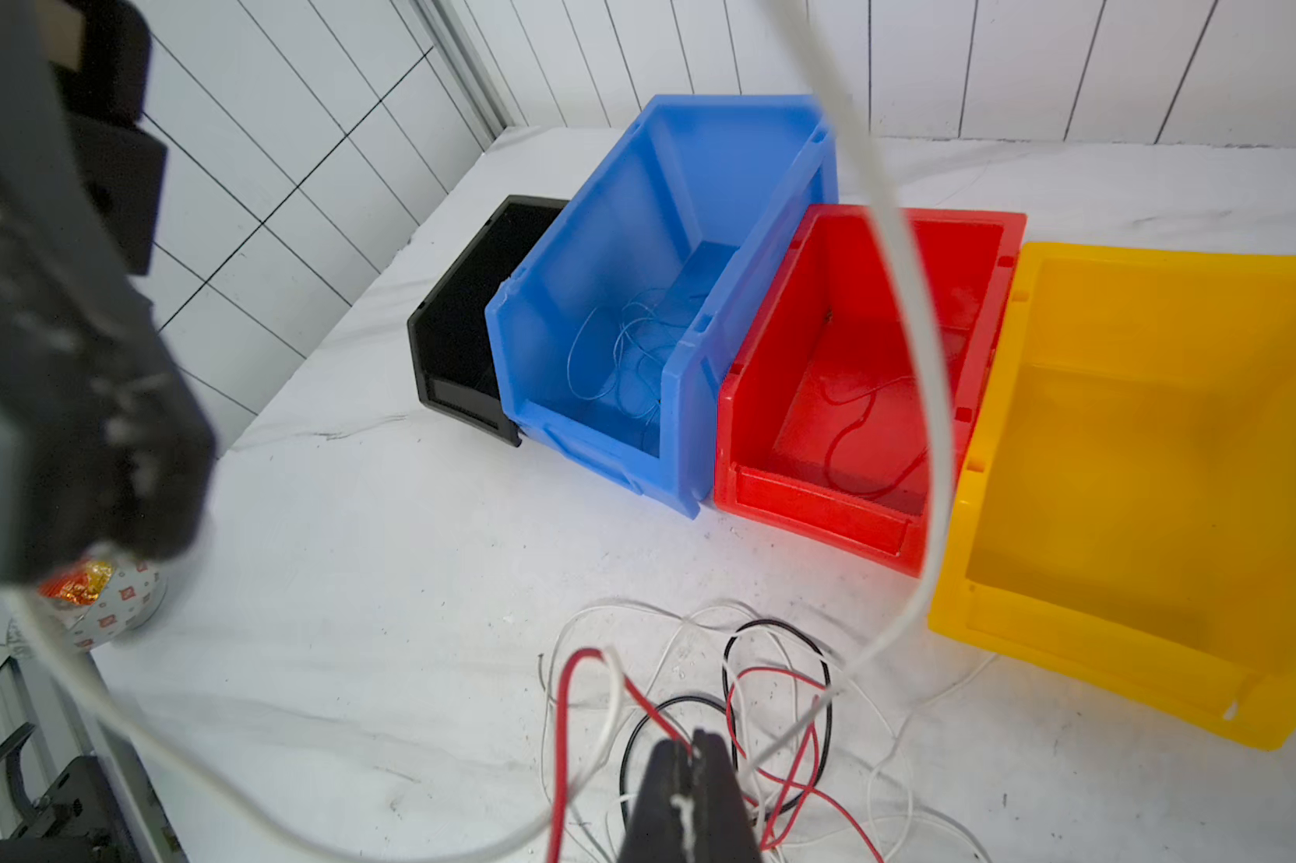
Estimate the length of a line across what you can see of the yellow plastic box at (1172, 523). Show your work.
True span ≈ 18.2 cm
Edge pixels: (1136, 699), (1227, 255)
Apparent span = √((1227 - 1136)² + (699 - 255)²) = 453 px
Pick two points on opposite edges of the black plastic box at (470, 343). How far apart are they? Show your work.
True span ≈ 17.3 cm
Edge pixels: (456, 417), (498, 207)
Apparent span = √((498 - 456)² + (417 - 207)²) = 214 px
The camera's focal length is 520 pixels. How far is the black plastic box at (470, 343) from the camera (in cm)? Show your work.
Distance = focal length × true span / apparent span = 520 × 17.3 / 214 = 42.0 cm
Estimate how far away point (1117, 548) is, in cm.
25.8
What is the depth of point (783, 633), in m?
0.290
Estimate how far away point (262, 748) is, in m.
0.364
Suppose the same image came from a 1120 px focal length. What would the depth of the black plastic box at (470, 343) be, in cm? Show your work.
Distance = focal length × true span / apparent span = 1120 × 17.3 / 214 = 90.5 cm
